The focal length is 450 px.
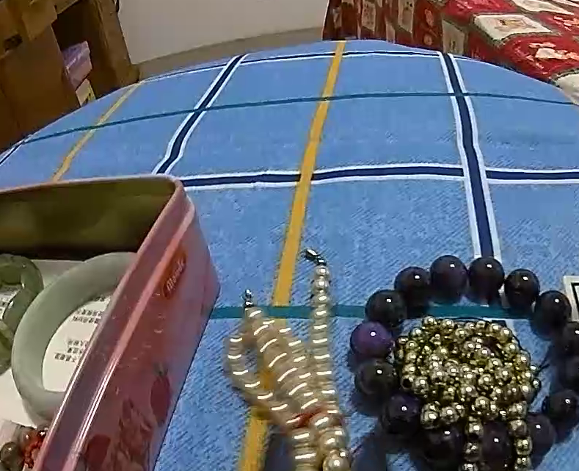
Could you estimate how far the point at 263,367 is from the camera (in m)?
0.140

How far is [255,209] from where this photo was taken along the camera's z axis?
0.204 m

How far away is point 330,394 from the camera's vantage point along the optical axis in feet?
0.421

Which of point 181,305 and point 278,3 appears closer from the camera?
point 181,305

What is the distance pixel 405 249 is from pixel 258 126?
123 millimetres

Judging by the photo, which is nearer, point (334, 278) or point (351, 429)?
point (351, 429)

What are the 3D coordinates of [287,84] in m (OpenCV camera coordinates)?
(-0.003, -0.102, 0.293)

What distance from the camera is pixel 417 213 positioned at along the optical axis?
187 mm

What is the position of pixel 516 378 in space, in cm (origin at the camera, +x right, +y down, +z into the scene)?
(6.7, 4.0, 11.7)

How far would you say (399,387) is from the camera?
0.122 m

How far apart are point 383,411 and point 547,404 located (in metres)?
0.050

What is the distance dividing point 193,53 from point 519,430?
2.264 meters

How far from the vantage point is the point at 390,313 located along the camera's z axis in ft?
0.471

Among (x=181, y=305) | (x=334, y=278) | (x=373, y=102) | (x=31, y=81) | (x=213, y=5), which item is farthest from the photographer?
(x=213, y=5)

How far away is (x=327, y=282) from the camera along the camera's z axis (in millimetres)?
166

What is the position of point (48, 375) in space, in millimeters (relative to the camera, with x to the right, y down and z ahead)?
(-95, 49, 152)

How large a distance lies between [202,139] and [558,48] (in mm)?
388

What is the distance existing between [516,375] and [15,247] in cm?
22.7

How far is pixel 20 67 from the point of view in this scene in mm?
934

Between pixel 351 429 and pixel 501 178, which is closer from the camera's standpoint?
pixel 351 429

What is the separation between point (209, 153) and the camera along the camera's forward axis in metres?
0.243

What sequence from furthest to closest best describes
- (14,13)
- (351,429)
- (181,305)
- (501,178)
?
(14,13) → (501,178) → (181,305) → (351,429)

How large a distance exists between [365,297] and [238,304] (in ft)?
0.156
